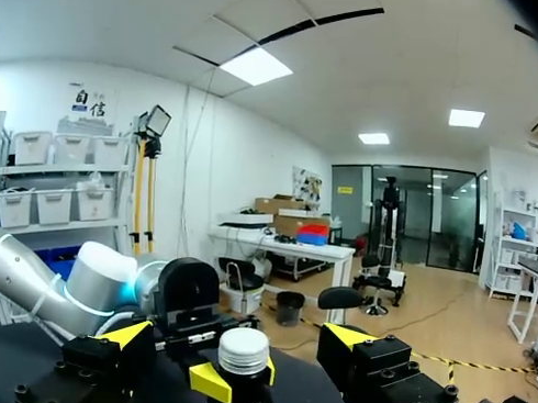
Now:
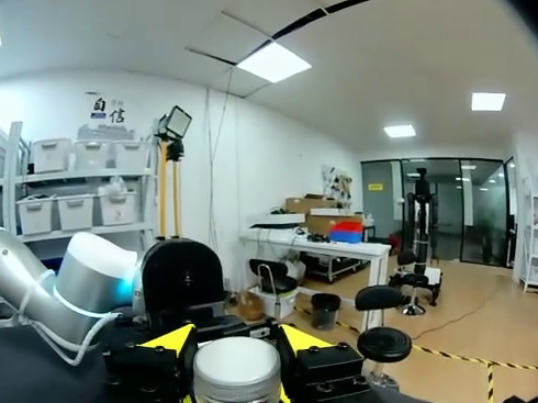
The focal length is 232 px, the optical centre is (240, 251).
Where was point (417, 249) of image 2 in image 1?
[382, 253]
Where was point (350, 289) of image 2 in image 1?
[314, 288]
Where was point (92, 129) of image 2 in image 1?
[72, 121]
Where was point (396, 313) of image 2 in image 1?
[359, 312]
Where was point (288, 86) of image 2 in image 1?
[267, 89]
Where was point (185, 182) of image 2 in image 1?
[159, 179]
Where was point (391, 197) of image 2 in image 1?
[360, 200]
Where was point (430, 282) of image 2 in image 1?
[394, 285]
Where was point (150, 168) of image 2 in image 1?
[128, 165]
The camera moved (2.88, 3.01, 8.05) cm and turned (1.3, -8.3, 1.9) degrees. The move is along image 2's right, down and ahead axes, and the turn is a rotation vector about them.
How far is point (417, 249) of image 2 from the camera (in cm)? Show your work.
Same point in image 1: (382, 253)
Lens distortion: too large to triangulate
Depth ~ 214.8 cm
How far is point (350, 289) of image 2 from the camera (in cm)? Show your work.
Same point in image 1: (314, 288)
Lens distortion: too large to triangulate
Depth ~ 266.3 cm
